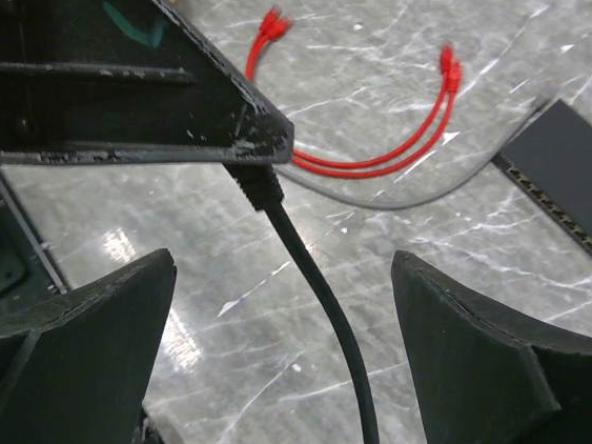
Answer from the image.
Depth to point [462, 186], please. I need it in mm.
443 millimetres
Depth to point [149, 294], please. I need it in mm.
124 millimetres
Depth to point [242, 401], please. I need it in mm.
387 millimetres
